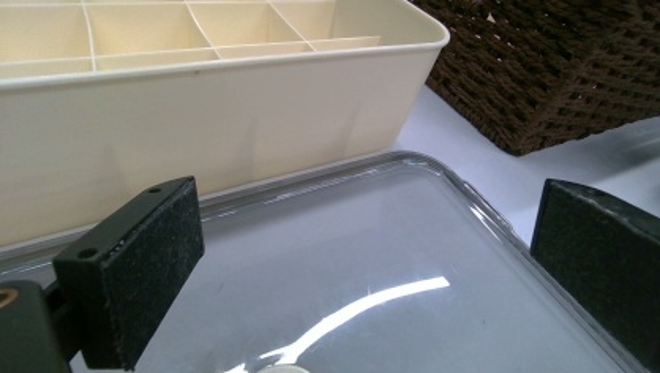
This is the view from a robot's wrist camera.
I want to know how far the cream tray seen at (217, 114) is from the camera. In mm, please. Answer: 144
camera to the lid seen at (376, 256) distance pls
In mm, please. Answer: 173
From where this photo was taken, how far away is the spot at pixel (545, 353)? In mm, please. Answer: 152
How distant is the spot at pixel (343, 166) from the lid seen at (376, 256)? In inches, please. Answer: 2.5
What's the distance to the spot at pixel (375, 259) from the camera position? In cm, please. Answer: 17.1
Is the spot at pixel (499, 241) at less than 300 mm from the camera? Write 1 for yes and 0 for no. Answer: 1
